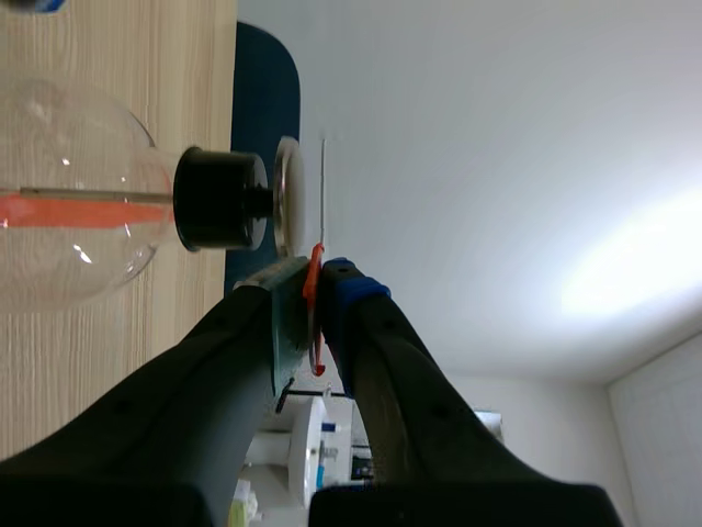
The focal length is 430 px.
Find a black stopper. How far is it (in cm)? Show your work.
Pixel: (223, 200)
Endpoints: (223, 153), (223, 247)
Size in pixels = 247 - 153 = 94 px
True size ≈ 3.4 cm
Depth = focal length · true size / size in pixels = 430 · 3.4 / 94 = 15.6 cm
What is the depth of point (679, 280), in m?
1.63
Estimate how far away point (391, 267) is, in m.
1.68
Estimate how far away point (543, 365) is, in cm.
236.5
